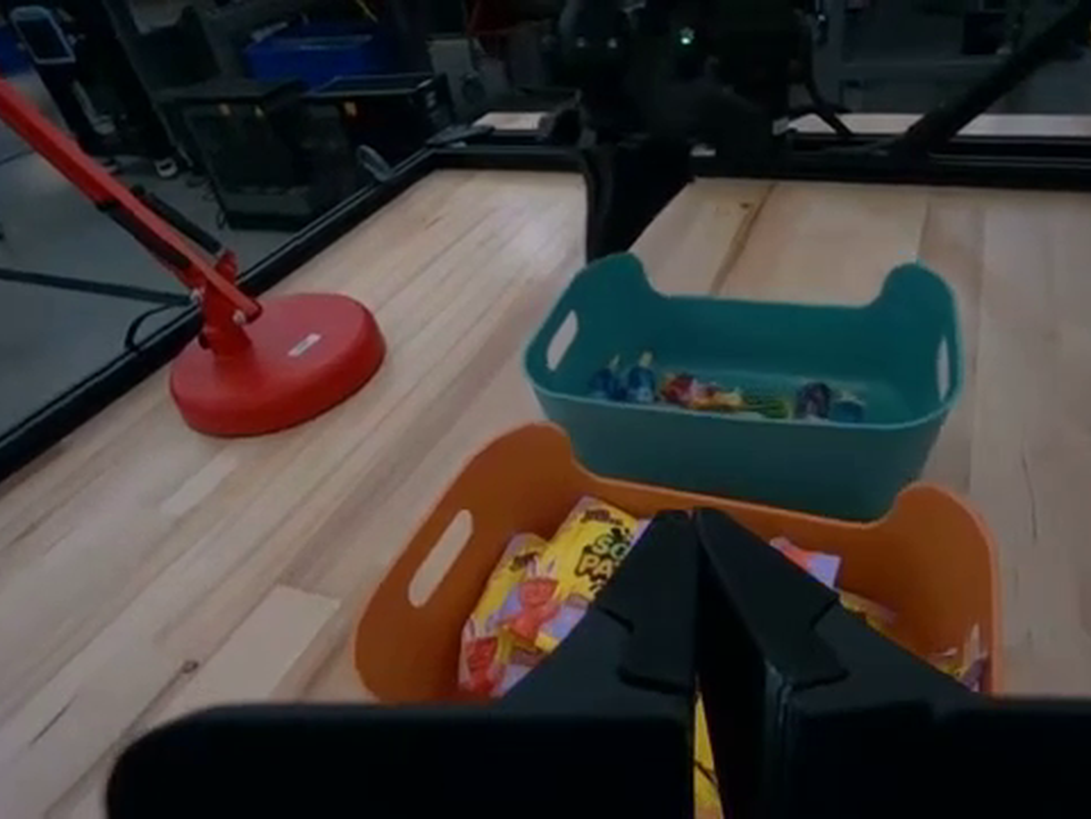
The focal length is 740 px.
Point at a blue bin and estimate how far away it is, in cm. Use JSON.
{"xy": [317, 53], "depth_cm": 301.2}
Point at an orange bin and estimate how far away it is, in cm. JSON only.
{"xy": [917, 556], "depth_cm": 28.2}
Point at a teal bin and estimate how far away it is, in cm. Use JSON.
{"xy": [821, 467], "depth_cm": 29.9}
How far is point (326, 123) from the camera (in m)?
2.577
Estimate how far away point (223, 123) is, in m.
2.828
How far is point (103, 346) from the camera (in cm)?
238.7
